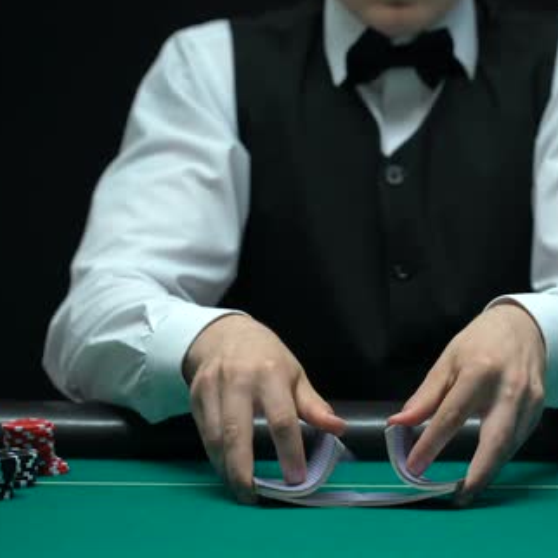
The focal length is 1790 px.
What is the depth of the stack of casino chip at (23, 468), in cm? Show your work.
Edges: (23, 448), (23, 488)
Physical span ≈ 4.6 cm
Span in pixels = 488 - 448 = 40 px
Depth = focal length · physical span / span in pixels = 1790 · 4.6 / 40 = 205.8 cm
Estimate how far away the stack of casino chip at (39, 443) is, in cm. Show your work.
Edges: (2, 424), (68, 471)
Physical span ≈ 10.1 cm
Span in pixels = √((68 - 2)² + (471 - 424)²) = 81 px
Depth = focal length · physical span / span in pixels = 1790 · 10.1 / 81 = 223.2 cm
